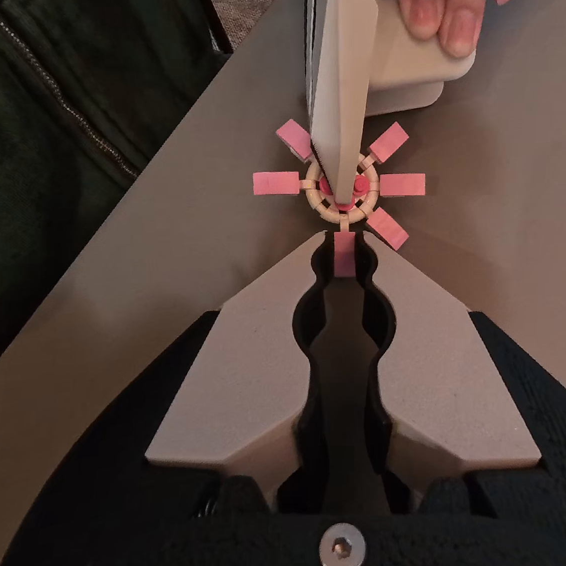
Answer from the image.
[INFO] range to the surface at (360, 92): 12.5 centimeters
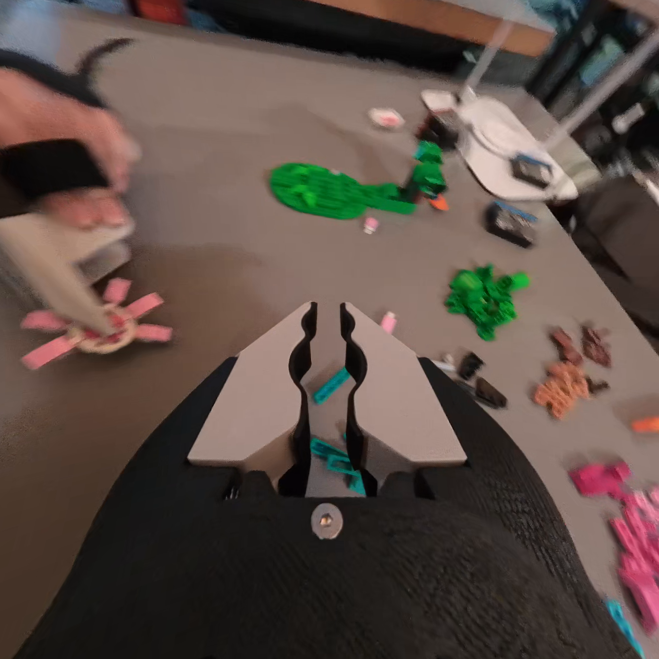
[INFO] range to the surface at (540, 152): 40.2 centimeters
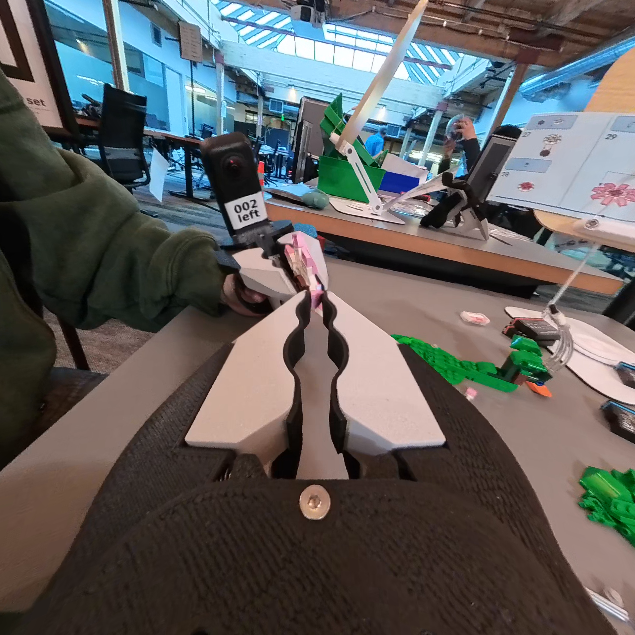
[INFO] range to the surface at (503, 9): 417.2 centimeters
